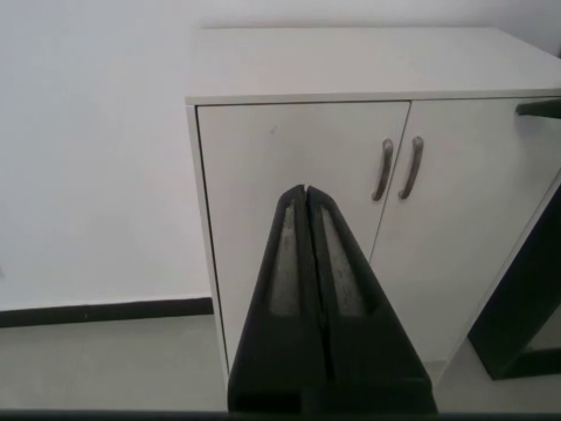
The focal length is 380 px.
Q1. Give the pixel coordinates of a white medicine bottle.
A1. not in the image

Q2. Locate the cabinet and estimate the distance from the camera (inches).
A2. (369, 64), 17.9 inches

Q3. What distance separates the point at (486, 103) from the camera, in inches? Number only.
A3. 16.5

